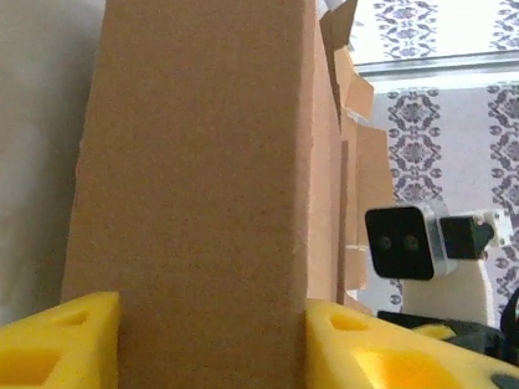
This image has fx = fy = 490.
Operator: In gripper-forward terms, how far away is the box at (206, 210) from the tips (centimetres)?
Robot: 0.9 centimetres
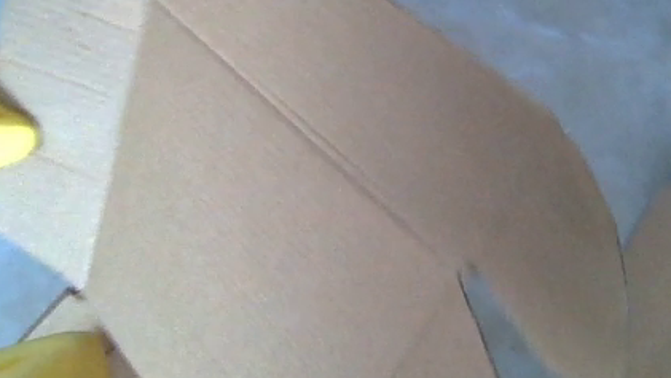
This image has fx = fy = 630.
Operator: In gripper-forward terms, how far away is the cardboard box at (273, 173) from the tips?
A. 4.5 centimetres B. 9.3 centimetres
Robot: B.
